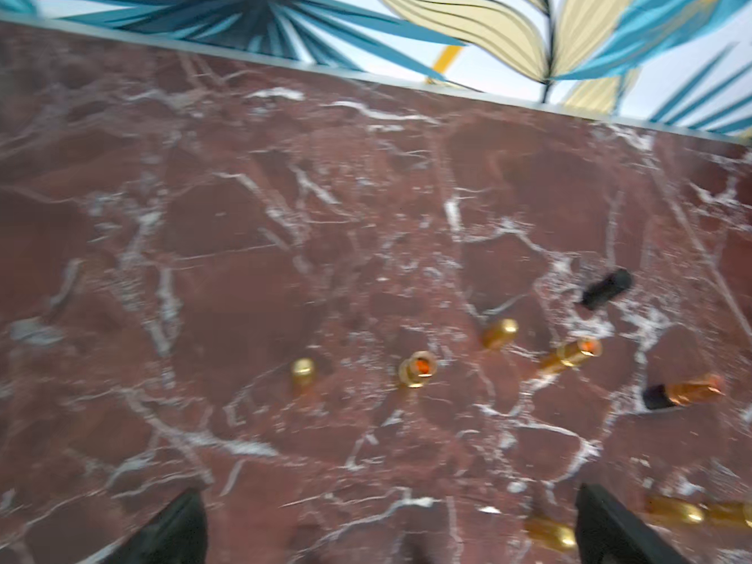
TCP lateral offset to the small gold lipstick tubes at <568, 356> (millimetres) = right 140
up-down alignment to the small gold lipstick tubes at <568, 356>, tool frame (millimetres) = down 92
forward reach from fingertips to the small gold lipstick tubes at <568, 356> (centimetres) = 18.1
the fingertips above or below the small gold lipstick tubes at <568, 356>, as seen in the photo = below
